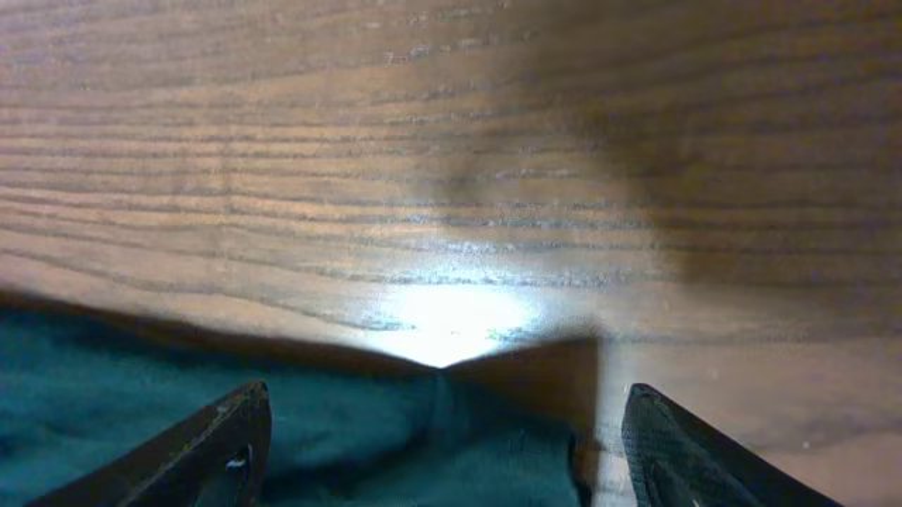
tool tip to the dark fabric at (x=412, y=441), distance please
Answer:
Something like 6.6 cm.
